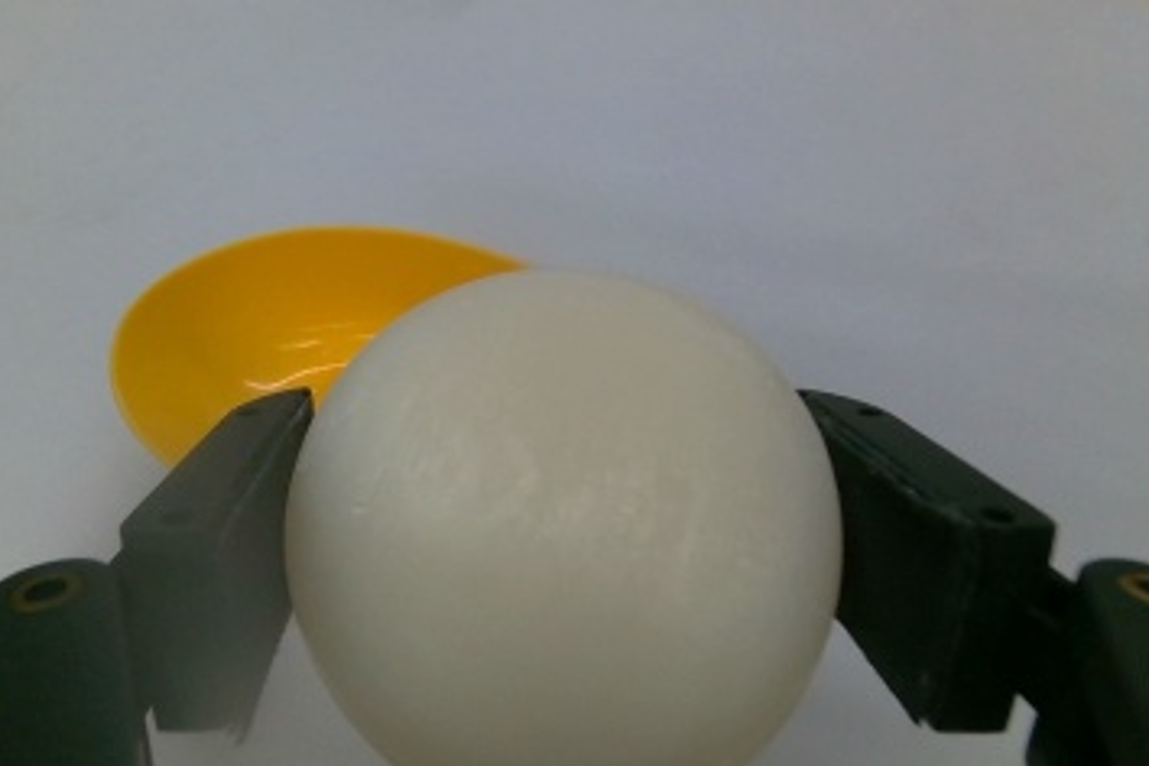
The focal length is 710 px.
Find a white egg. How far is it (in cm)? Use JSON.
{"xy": [563, 543], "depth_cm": 7.0}
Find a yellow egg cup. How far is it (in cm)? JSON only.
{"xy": [248, 329], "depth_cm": 18.1}
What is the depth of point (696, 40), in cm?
27.2
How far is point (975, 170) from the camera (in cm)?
22.8
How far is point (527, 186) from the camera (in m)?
0.248
